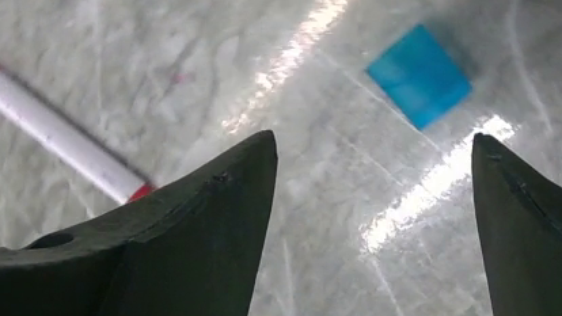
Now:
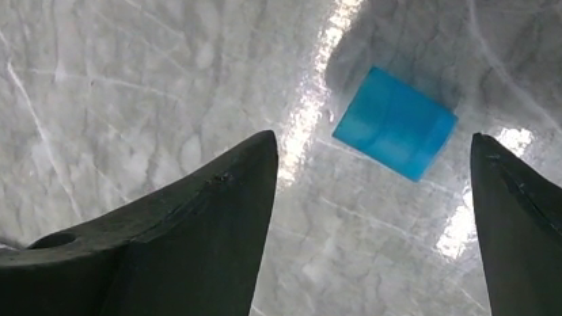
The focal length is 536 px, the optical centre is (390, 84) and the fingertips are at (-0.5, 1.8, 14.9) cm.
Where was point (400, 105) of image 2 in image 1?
[431, 62]
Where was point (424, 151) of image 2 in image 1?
[436, 106]
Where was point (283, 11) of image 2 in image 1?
out of view
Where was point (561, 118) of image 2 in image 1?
[553, 116]
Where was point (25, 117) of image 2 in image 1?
out of view
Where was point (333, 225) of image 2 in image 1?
[329, 151]
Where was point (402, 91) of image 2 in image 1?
[435, 52]
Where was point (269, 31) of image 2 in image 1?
out of view
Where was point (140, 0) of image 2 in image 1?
out of view
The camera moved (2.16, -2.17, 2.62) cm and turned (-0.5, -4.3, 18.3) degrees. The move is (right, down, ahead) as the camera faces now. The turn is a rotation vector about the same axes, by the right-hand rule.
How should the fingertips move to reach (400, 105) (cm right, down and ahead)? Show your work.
Match in image 1: (431, 62)
Lens distortion: small
Corrected for the turn = (431, 62) rotated by (0.5, 4.3, -18.3) degrees = (461, 39)
Disparity in y = 39 - 105 = -66 px
Pixels from centre = 39 - 84 = -45 px
Depth = (focal length * move down - pixels from centre * move ahead) / disparity = (536 * (-2.17) - (-45) * 2.62) / (-66) = (-1163.12 - (-117.9)) / (-66) = -1045.22 / (-66) = 15.8 cm
Right of the camera = (x - centre x) * depth / focal length = (400 - 390) * 15.8 / 536 = 0.3 cm
Down from the camera = (y - centre y) * depth / focal length = (105 - 84) * 15.8 / 536 = 0.6 cm
Offset = (right, down, depth) - fingertips = (0.3, 0.6, 15.8) - (-0.5, 1.8, 14.9) = (0.8, -1.2, 0.9) cm
Between the fingers? no
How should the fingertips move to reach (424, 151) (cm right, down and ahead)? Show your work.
Match in image 1: (436, 106)
Lens distortion: small
Corrected for the turn = (436, 106) rotated by (0.5, 4.3, -18.3) degrees = (480, 79)
Disparity in y = 79 - 151 = -72 px
Pixels from centre = 79 - 84 = -5 px
Depth = (focal length * move down - pixels from centre * move ahead) / disparity = (536 * (-2.17) - (-5) * 2.62) / (-72) = (-1163.12 - (-13.1)) / (-72) = -1150.02 / (-72) = 16.0 cm
Right of the camera = (x - centre x) * depth / focal length = (424 - 390) * 16.0 / 536 = 1.0 cm
Down from the camera = (y - centre y) * depth / focal length = (151 - 84) * 16.0 / 536 = 2.0 cm
Offset = (right, down, depth) - fingertips = (1.0, 2.0, 16.0) - (-0.5, 1.8, 14.9) = (1.5, 0.2, 1.1) cm
Between the fingers? maybe
